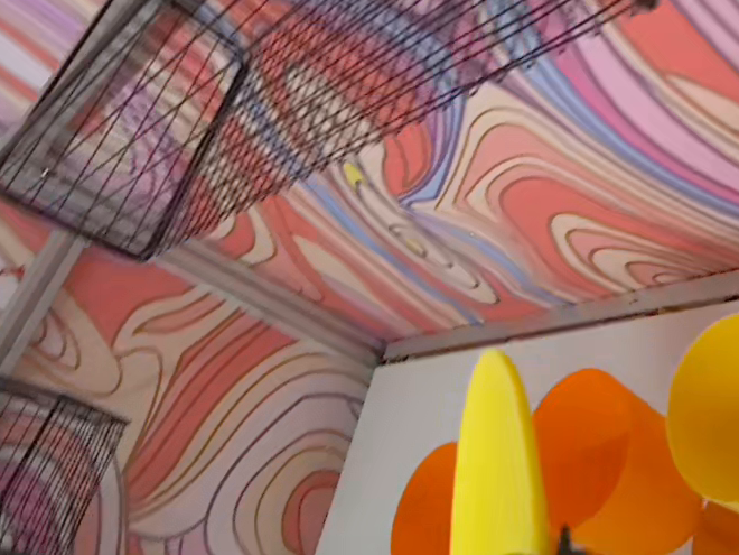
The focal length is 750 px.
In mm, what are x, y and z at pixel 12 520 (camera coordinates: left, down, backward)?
(320, 205, -836)

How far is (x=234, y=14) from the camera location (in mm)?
557

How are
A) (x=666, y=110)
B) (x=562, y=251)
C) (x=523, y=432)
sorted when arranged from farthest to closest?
(x=562, y=251) → (x=666, y=110) → (x=523, y=432)

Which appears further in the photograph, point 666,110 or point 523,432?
point 666,110

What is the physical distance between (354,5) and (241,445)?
0.588 metres

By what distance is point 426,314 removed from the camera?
0.907 metres

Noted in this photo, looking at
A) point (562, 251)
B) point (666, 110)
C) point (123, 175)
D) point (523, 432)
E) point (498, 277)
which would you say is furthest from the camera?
point (123, 175)

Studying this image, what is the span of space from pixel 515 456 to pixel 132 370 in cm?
85.3

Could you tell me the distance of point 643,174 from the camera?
0.541m

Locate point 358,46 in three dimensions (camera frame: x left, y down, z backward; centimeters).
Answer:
(0.6, -15.4, -53.3)

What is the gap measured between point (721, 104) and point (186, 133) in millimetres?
486

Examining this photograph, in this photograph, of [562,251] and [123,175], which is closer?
[562,251]

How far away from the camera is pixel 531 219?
0.654 m

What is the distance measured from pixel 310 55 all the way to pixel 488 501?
19.01 inches

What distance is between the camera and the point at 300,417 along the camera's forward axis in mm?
1002

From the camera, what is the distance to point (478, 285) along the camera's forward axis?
795 mm

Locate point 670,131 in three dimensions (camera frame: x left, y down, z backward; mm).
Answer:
(-209, -94, -490)

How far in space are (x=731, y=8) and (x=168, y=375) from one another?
2.381 ft

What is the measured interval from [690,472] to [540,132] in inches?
11.22

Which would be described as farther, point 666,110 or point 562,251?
point 562,251

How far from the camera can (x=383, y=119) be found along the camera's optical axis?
23.65 inches

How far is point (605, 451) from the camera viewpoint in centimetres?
43.7

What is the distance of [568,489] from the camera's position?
1.415ft
